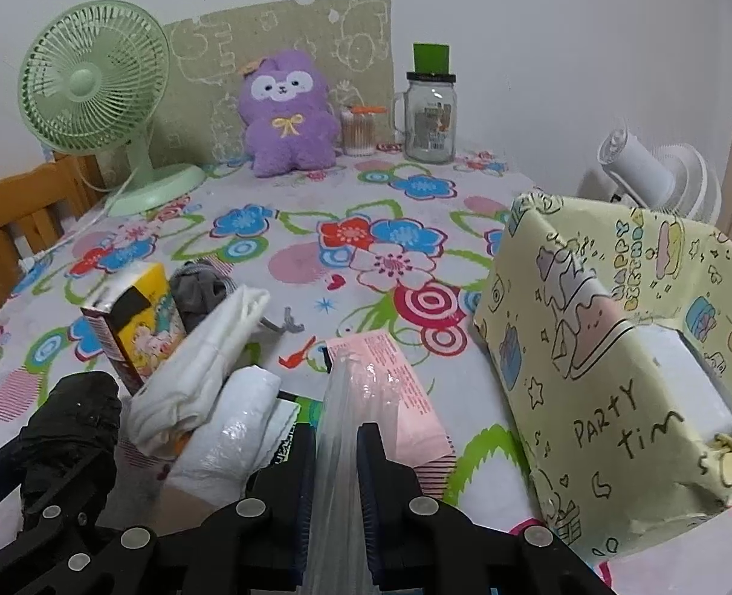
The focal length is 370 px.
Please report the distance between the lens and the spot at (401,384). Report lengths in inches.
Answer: approximately 7.7 inches
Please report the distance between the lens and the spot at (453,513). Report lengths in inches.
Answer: approximately 2.8 inches
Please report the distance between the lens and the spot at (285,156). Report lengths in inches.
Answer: approximately 19.5 inches
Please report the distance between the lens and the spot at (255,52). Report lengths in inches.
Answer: approximately 20.2 inches
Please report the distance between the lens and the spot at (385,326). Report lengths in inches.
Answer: approximately 9.7 inches
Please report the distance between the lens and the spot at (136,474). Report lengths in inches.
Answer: approximately 6.1 inches
